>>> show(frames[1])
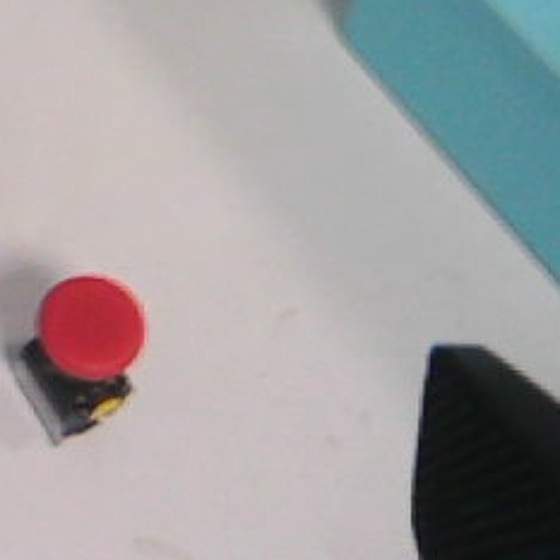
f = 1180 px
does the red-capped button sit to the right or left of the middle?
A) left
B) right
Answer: A) left
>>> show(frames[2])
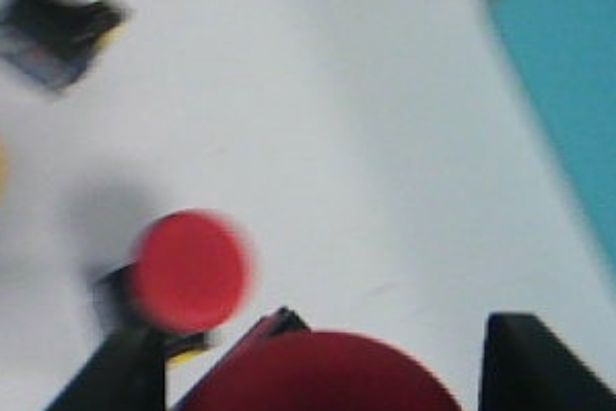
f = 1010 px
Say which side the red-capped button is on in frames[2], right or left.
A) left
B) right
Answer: A) left
